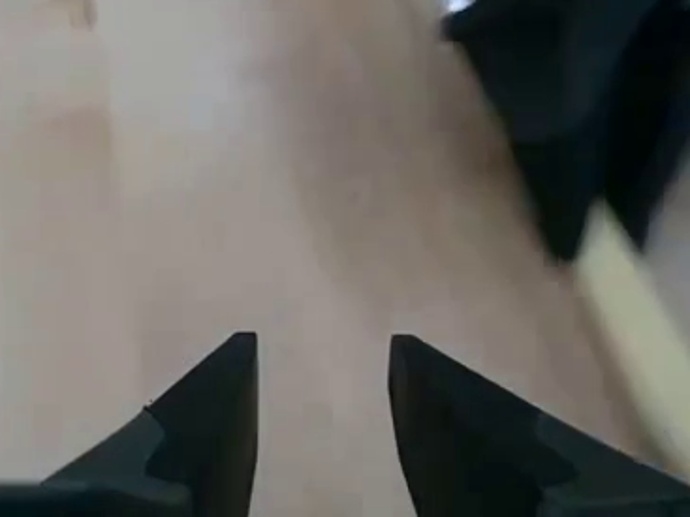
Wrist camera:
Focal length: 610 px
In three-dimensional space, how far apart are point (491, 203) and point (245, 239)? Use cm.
7.9

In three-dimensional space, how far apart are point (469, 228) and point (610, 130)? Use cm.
4.7

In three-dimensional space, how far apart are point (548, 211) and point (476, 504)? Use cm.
12.6

